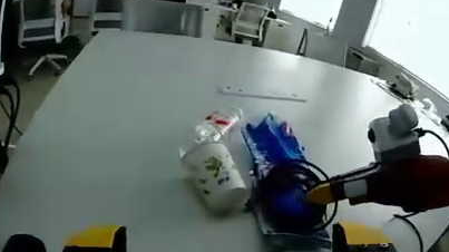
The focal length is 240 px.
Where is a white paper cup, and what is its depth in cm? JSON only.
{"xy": [212, 168], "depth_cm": 30.0}
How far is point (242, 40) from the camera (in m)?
3.447
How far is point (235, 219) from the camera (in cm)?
30.4
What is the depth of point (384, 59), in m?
2.310
